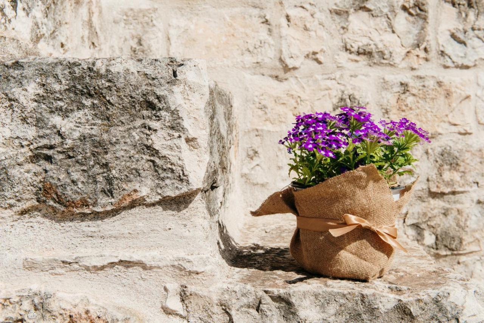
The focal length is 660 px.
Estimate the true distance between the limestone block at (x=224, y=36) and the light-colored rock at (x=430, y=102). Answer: About 14.9 inches, straight-line.
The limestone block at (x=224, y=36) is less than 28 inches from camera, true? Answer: no
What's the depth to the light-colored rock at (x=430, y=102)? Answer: About 45.6 inches.
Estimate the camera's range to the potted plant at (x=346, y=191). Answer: The depth is 29.9 inches.
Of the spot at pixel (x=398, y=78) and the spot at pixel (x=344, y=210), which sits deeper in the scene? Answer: The spot at pixel (x=398, y=78) is the farther one.
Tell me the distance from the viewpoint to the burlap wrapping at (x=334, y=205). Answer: The burlap wrapping at (x=334, y=205) sits about 30.3 inches away.
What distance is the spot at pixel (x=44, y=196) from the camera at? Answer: That's 29.6 inches.
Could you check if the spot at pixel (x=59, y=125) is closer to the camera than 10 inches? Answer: no
